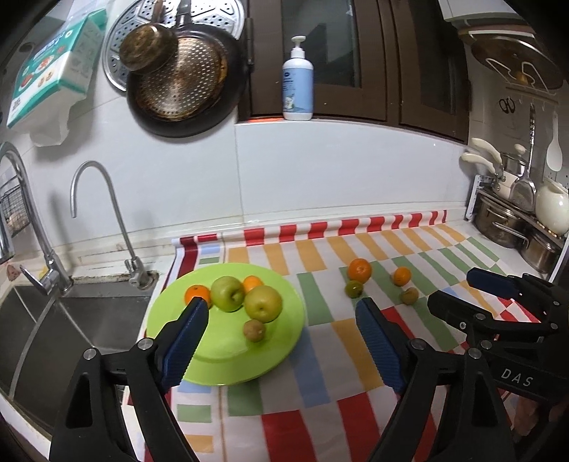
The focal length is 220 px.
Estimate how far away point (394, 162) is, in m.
0.444
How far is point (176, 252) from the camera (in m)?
0.439
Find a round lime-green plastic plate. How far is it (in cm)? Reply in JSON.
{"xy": [226, 358], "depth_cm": 22.7}
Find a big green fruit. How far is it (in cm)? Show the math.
Pixel: (228, 292)
Edges: (223, 276), (232, 311)
Apparent size = √((232 - 223)² + (311 - 276)²) = 36 px
Actual size ≈ 4.9 cm
Depth = focal length × actual size / apparent size = 220 × 4.9 / 36 = 29.9 cm
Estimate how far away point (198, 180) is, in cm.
39.4
